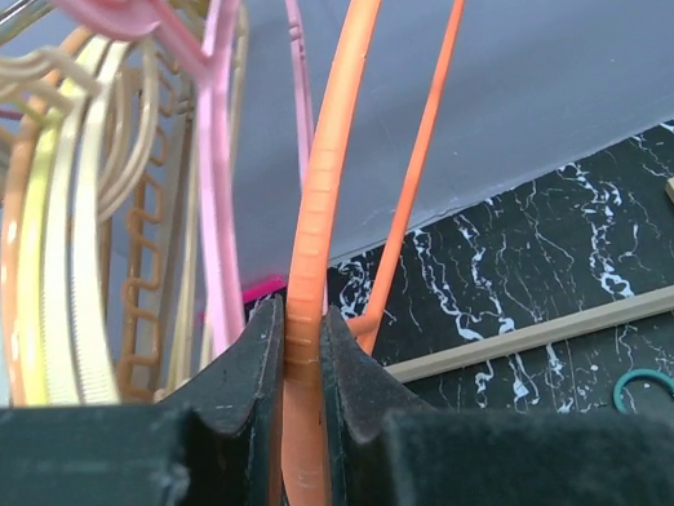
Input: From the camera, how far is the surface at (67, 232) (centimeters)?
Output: ~21.3cm
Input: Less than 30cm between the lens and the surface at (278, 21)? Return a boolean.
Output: false
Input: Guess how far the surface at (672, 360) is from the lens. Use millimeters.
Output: ~532mm
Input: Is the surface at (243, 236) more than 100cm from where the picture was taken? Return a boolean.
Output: false
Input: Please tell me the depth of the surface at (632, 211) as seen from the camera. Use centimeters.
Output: ~61.6cm
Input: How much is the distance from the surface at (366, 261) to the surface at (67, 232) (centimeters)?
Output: ~55.6cm
